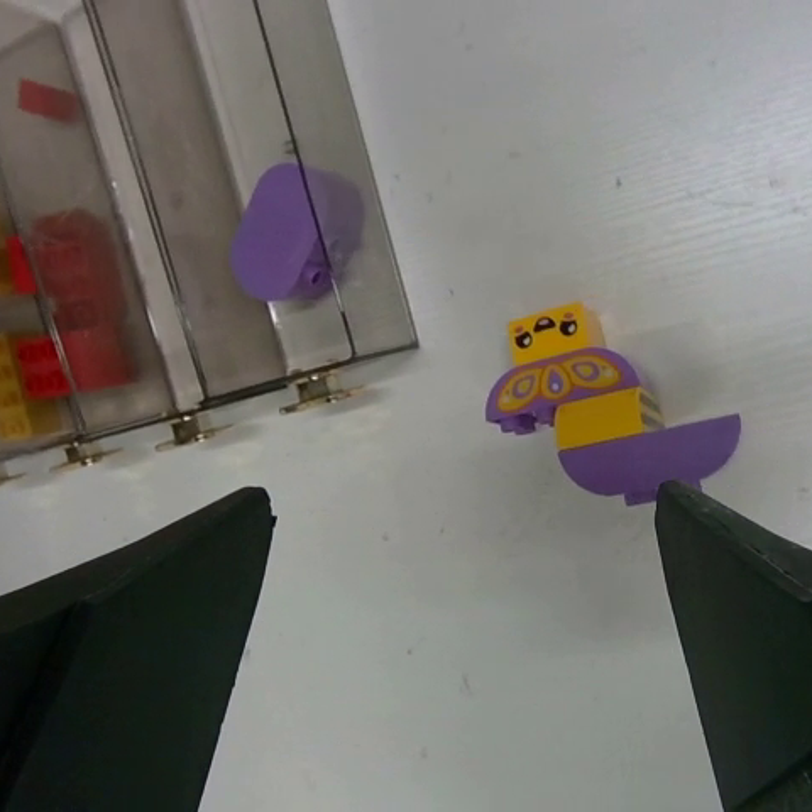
- I need the width of the purple studded block at pixel (281,257). (Unit: inches)
- ~1.9 inches
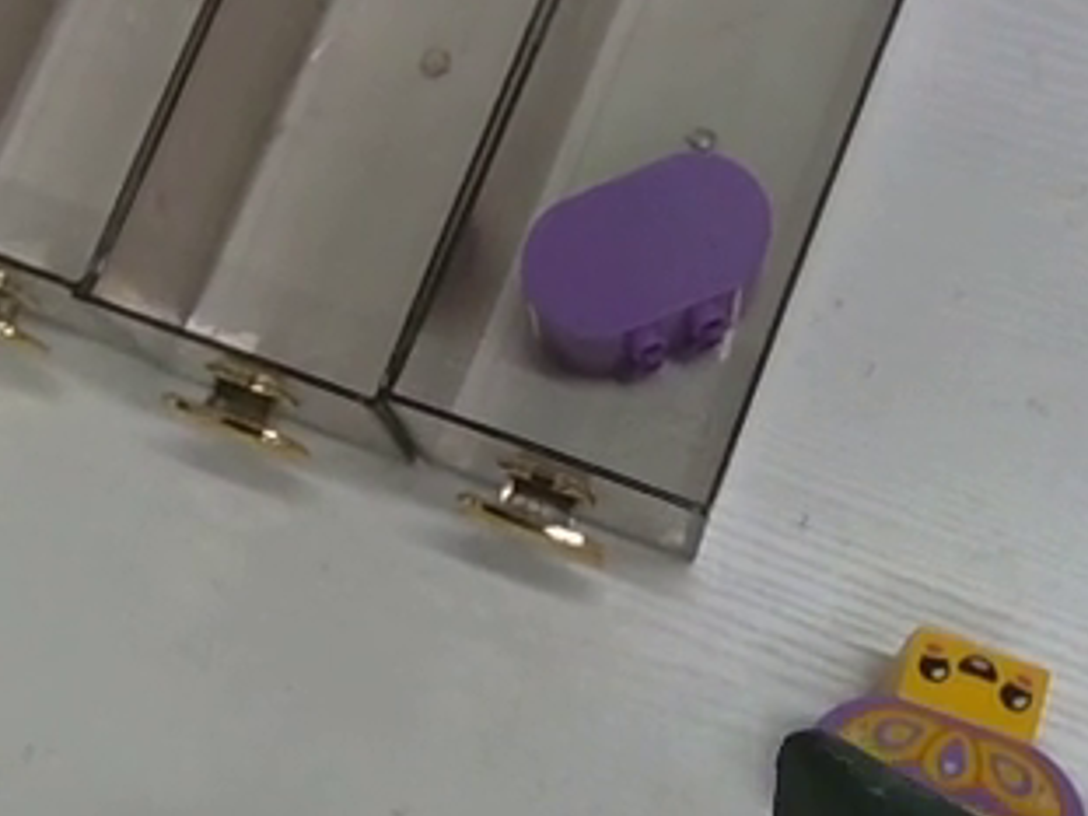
- I need the width of the purple lego at pixel (645,260). (Unit: inches)
- ~2.4 inches
